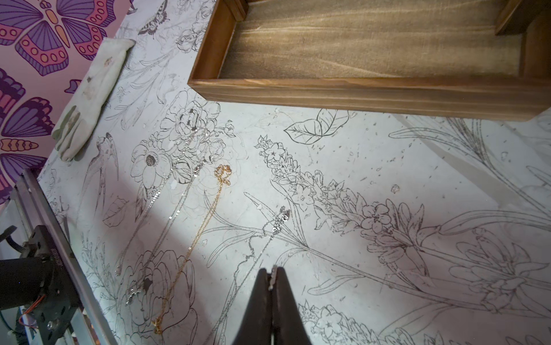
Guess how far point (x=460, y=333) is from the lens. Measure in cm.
12.3 cm
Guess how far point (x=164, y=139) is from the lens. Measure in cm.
28.6 cm
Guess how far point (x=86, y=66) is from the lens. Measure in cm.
48.6 cm
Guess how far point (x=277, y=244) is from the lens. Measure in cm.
18.3 cm
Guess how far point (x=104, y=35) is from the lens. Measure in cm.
49.2 cm
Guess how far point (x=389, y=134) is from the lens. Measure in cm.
16.7 cm
